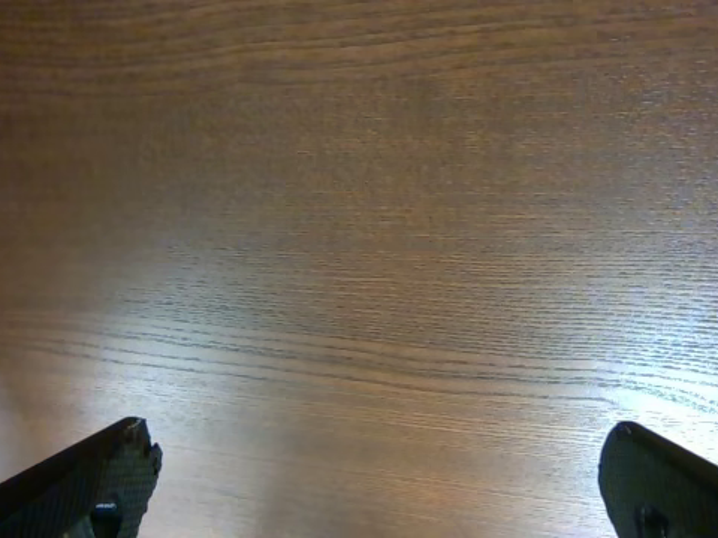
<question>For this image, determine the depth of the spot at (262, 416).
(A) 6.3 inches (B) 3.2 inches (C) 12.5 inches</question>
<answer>C</answer>
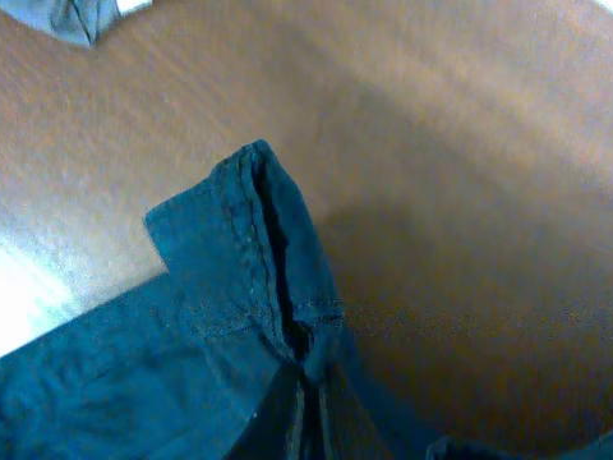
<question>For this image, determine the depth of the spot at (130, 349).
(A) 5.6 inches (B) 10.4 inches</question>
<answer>B</answer>
